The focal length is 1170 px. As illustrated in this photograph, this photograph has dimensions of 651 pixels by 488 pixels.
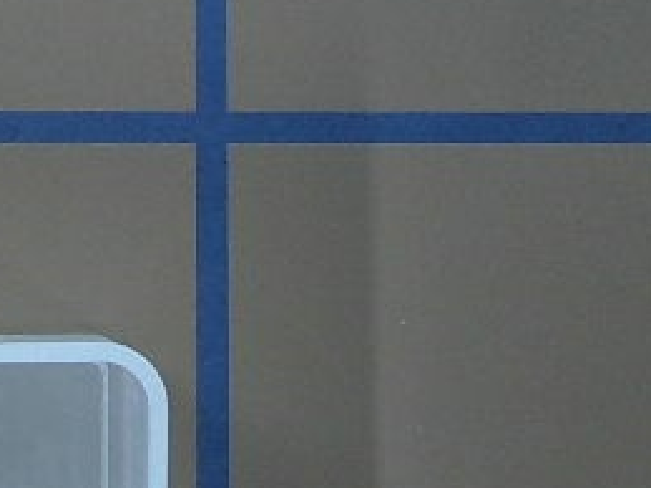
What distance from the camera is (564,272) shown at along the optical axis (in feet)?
1.267

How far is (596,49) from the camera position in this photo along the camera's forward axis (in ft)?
1.265

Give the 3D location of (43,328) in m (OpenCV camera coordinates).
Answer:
(-0.087, 0.027, 0.360)

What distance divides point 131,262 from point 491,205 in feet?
0.376

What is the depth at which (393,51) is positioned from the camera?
1.230 feet

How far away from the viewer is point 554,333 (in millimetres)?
386

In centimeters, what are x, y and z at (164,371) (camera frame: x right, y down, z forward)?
(-5.0, 4.0, 36.7)

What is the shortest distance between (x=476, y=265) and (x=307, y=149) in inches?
2.51

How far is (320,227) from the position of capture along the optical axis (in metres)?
0.373

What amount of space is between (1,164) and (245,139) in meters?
0.077

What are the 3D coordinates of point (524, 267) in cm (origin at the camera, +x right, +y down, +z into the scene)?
(6.1, 0.7, 38.4)

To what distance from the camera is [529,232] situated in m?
0.384

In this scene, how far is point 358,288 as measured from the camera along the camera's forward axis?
0.376m

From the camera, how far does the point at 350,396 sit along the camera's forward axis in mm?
376

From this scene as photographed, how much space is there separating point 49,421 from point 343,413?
0.091 metres

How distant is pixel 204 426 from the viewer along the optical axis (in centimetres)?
36.9

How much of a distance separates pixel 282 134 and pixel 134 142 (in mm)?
47

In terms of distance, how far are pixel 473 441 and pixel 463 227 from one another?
0.066 meters
